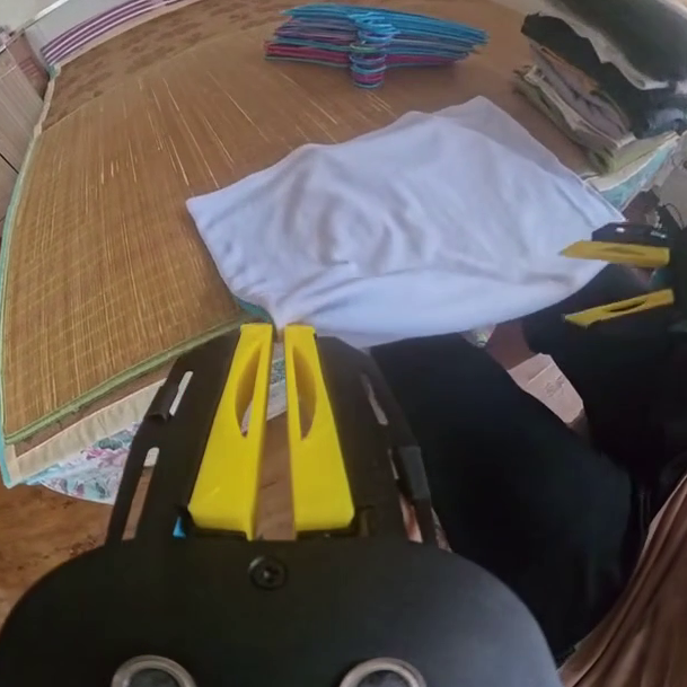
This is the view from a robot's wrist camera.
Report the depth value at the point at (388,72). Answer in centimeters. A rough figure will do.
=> Estimated at 63 centimeters.
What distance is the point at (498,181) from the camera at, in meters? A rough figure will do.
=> I'd estimate 0.46 meters.
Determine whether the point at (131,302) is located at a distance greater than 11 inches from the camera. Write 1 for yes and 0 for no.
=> 1
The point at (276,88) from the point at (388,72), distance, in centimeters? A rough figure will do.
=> About 29 centimeters apart.
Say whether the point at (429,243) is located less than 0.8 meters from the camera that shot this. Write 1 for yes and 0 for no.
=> 1
